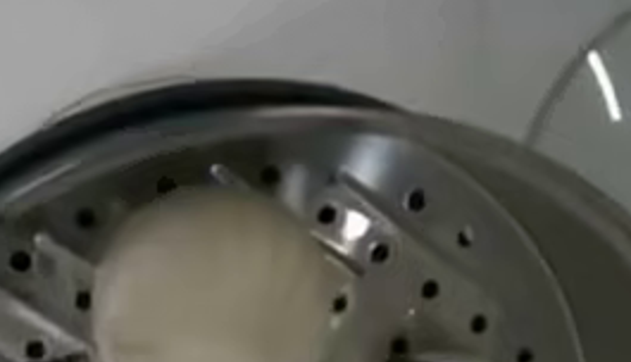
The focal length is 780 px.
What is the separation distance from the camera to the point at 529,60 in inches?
17.81

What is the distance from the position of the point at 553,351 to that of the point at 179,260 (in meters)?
0.161

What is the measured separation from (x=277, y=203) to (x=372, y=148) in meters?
0.041

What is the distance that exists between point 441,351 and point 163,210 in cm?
12.2

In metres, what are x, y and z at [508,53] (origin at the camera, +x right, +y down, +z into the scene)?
(0.103, -0.070, 0.447)

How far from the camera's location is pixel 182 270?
0.735 ft

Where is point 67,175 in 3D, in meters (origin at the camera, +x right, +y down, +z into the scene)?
(-0.060, -0.001, 0.181)

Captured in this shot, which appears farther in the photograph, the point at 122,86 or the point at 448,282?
the point at 122,86

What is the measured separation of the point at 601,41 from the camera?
0.464 metres

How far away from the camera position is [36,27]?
363 millimetres

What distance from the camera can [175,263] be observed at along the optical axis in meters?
0.225

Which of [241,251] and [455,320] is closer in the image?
[241,251]

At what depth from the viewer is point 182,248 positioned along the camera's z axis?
0.226 metres

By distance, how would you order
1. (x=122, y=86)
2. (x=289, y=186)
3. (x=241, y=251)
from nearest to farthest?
(x=241, y=251), (x=289, y=186), (x=122, y=86)

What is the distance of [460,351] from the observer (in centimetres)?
29.9

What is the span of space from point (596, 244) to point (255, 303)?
101 millimetres

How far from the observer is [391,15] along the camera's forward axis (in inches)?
16.54

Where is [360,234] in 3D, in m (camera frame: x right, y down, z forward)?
(0.015, 0.019, 0.278)

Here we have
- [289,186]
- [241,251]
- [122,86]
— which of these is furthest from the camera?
[122,86]

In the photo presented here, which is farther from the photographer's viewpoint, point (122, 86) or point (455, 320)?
point (122, 86)

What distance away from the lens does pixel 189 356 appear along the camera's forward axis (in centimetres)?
22.5

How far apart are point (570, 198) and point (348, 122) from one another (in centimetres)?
6.6

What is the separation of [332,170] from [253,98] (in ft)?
0.246
